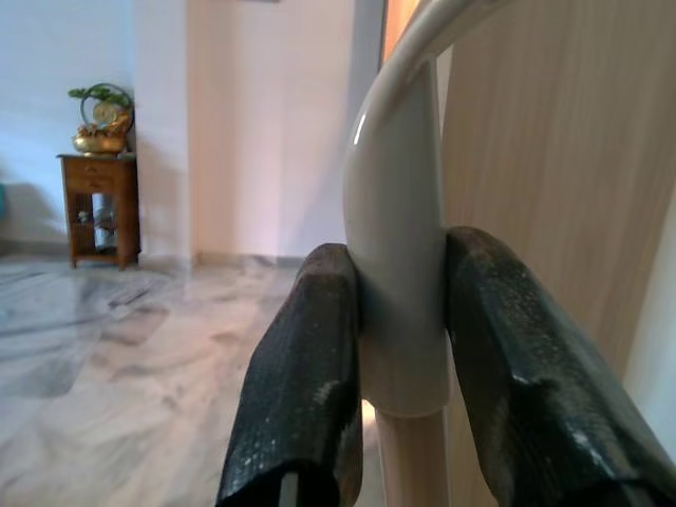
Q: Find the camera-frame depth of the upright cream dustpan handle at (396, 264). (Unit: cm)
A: 8.5 centimetres
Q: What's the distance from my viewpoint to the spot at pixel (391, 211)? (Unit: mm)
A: 82 millimetres
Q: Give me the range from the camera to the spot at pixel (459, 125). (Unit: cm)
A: 77.6 centimetres
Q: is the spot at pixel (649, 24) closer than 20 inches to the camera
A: no
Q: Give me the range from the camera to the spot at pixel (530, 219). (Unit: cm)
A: 80.9 centimetres
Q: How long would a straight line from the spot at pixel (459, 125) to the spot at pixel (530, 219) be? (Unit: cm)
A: 22.4 centimetres
